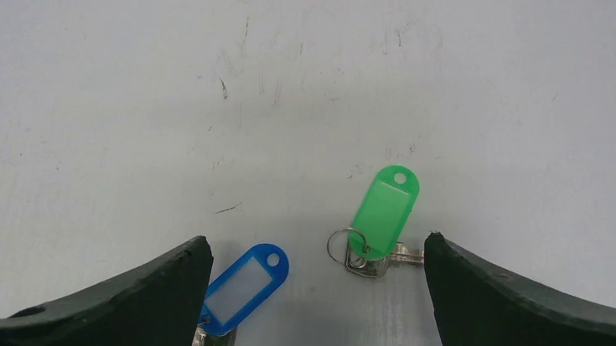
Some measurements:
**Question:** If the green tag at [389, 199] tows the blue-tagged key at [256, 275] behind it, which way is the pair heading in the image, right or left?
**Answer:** right

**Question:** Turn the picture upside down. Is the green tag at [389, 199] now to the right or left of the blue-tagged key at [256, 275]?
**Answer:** left

